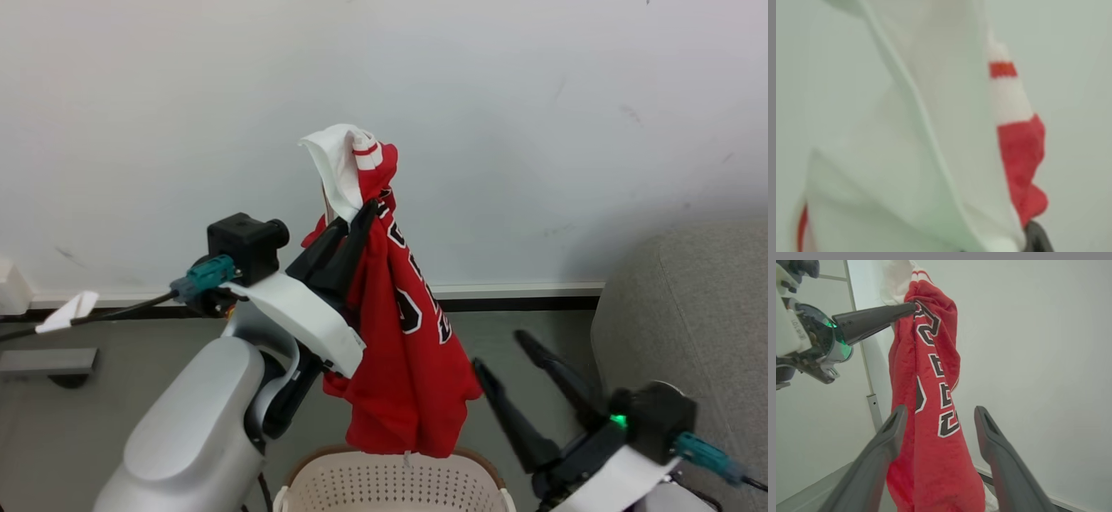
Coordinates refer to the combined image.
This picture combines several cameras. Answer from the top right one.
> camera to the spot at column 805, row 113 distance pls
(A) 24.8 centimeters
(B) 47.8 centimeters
B
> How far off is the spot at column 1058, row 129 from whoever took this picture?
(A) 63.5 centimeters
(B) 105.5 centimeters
A
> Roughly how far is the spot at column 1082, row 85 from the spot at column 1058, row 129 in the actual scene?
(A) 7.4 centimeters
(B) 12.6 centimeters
A
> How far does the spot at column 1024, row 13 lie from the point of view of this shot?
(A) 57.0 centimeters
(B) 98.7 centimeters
A
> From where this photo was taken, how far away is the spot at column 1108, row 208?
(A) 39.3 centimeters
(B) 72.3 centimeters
B
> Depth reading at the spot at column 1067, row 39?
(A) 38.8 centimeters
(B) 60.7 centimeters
B
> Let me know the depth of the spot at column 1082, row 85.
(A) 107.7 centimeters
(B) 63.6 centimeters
B
